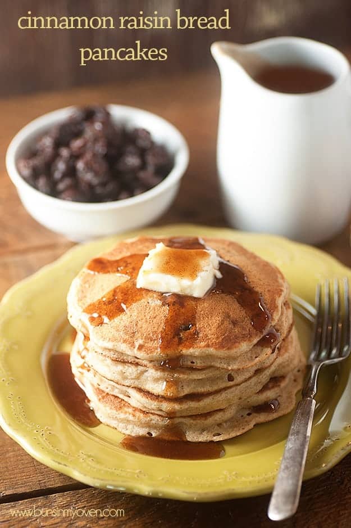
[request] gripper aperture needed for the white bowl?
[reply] 10.8 cm.
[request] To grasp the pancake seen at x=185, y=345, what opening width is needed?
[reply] 11.7 cm.
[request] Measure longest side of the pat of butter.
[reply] 4.0 cm.
